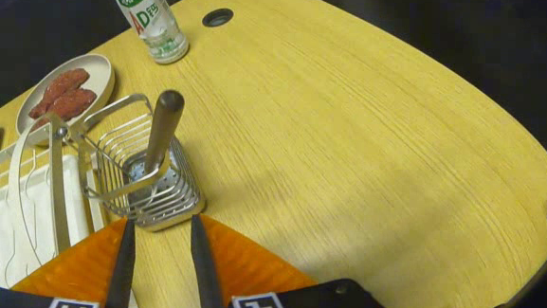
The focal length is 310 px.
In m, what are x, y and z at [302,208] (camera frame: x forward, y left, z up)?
(0.243, -0.025, -0.048)

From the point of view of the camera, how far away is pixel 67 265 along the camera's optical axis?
8.9cm

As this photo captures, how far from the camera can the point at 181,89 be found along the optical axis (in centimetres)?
36.8

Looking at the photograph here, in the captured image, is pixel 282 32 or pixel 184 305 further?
pixel 282 32

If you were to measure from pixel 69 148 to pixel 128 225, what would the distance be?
28.9cm

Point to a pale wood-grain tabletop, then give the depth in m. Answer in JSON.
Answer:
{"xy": [351, 144], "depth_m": 0.267}

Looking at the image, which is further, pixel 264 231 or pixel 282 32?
pixel 282 32

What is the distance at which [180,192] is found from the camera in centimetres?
24.4

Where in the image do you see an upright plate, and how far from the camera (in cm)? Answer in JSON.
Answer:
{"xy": [27, 180], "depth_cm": 30.6}

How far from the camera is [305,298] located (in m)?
0.084

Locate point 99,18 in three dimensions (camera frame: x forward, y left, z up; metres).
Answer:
(0.492, 0.337, 0.311)

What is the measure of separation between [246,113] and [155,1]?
0.206 metres

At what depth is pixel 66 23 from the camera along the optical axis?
46.0 centimetres

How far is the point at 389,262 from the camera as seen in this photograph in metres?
0.197

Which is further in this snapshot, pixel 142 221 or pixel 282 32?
pixel 282 32

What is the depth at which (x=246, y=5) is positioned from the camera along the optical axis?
46.9cm

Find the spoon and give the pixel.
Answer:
(161, 130)

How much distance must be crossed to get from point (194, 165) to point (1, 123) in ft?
1.601

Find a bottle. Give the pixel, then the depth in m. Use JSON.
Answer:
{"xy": [144, 9], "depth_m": 0.324}

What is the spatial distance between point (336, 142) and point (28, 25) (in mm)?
607

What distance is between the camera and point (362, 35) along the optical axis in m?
0.348
